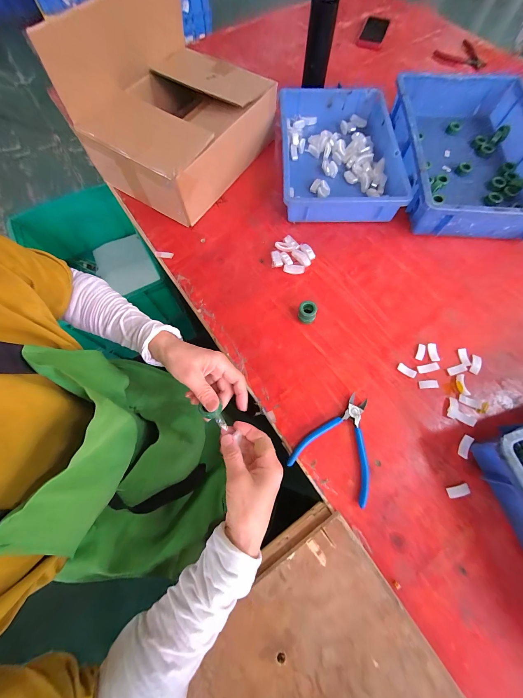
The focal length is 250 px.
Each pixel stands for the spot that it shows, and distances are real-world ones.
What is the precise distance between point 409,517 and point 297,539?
15.9 centimetres

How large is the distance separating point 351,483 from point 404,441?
0.10 meters

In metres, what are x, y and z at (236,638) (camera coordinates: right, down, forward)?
(-0.029, 0.340, 0.294)

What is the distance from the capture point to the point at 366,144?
0.58m

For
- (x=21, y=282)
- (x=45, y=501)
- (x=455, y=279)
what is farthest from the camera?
(x=455, y=279)

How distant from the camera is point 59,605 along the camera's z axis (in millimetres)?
523

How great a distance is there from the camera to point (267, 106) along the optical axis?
0.52m

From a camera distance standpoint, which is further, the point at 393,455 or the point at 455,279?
the point at 455,279

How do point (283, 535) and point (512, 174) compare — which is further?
point (512, 174)

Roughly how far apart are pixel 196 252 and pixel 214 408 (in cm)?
33.1

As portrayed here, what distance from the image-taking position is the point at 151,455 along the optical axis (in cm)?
39.3

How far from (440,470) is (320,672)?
28.3cm

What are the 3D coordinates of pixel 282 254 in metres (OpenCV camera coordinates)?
(0.042, -0.185, 0.492)

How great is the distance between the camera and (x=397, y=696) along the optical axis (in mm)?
278

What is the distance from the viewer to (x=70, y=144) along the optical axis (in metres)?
1.62

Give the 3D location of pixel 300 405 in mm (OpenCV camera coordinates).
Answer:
(61, 90, 398)

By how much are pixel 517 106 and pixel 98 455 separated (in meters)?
1.07

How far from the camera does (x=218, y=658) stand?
0.29m

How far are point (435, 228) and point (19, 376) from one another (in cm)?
68.8

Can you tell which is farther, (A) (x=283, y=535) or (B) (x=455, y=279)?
(B) (x=455, y=279)

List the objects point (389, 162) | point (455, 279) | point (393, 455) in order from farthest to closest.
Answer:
point (389, 162), point (455, 279), point (393, 455)

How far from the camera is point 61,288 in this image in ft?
1.14

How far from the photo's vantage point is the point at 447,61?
74.9 centimetres
